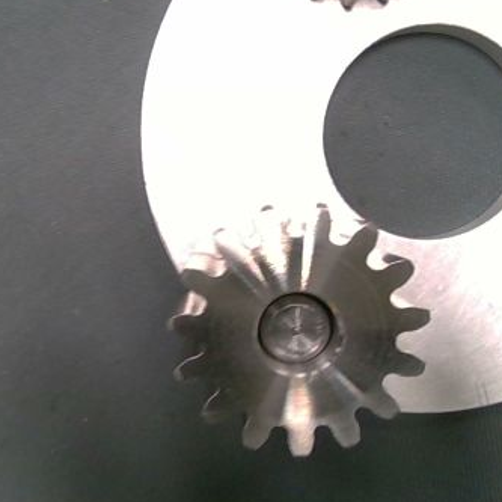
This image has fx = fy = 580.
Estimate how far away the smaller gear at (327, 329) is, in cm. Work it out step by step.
Actual size ≈ 4.5 cm
Opposite edges: (181, 334), (420, 327)
Size in the image = sqrt((420 - 181)^2 + (334 - 327)^2) = 239 px
Depth = focal length * actual size / size in the image = 580 * 4.5 / 239 = 10.9 cm
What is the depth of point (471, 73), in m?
0.14
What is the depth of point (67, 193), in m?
0.15
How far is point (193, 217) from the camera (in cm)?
14.1
